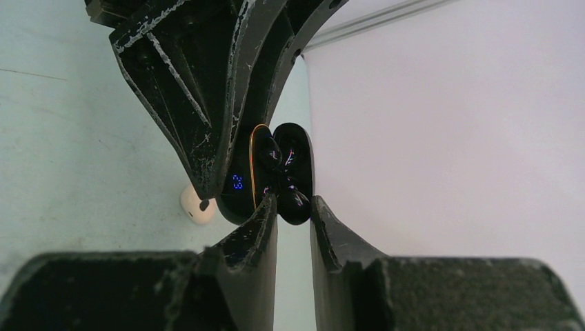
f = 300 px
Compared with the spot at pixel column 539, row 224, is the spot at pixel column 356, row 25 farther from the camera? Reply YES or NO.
YES.
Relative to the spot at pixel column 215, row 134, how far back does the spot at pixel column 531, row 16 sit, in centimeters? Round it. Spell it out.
Fifty-five centimetres.
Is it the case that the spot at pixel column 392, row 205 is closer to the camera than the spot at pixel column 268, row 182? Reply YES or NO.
NO.
